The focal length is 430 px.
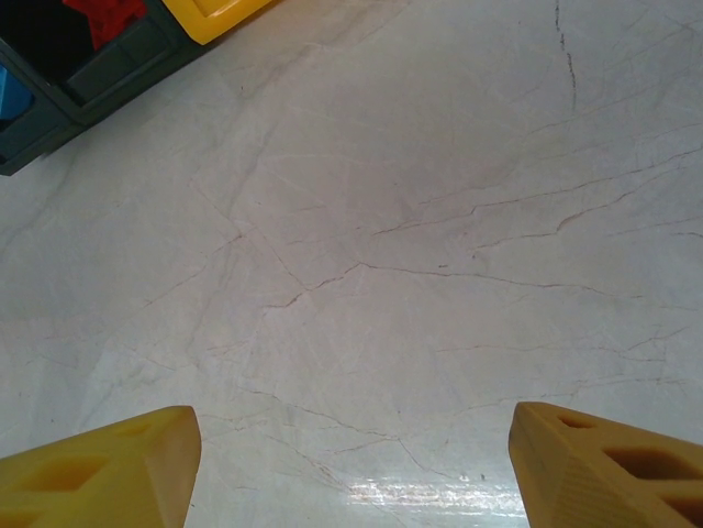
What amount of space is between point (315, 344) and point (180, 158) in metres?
0.157

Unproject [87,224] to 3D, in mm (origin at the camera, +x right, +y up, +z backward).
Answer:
(-207, 32, -343)

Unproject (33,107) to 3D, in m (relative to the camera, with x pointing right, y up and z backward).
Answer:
(-0.215, 0.109, -0.294)

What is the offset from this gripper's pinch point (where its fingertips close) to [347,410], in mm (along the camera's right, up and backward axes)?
(-1, -39, -126)

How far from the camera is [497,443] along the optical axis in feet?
0.596

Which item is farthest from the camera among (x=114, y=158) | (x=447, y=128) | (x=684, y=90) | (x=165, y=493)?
(x=114, y=158)

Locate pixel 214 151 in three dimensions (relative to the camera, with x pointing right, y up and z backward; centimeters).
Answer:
(-8.2, 7.1, -26.9)

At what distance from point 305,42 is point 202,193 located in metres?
0.110

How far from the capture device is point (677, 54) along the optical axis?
151 millimetres

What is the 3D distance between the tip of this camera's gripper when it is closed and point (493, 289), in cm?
11.2

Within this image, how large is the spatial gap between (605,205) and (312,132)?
14.4 centimetres

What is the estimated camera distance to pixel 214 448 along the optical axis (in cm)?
26.9

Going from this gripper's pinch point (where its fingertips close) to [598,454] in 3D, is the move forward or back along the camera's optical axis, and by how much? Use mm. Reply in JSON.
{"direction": "back", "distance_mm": 26}

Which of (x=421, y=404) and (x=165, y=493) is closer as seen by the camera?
(x=165, y=493)

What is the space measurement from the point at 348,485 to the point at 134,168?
256 millimetres

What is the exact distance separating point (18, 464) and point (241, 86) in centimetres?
23.6

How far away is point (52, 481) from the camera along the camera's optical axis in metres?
0.069

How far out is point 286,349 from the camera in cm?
23.9

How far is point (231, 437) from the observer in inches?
10.29

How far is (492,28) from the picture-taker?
0.183 metres

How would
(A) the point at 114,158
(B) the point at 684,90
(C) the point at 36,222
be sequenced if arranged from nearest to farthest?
(B) the point at 684,90, (A) the point at 114,158, (C) the point at 36,222

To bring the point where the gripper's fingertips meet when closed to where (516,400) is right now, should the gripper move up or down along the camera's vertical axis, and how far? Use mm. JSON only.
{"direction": "down", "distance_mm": 21}

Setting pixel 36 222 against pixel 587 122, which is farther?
pixel 36 222

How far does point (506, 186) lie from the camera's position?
0.591 feet

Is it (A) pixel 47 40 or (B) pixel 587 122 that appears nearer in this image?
(B) pixel 587 122

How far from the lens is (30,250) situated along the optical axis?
0.390 meters

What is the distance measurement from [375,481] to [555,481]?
154 millimetres
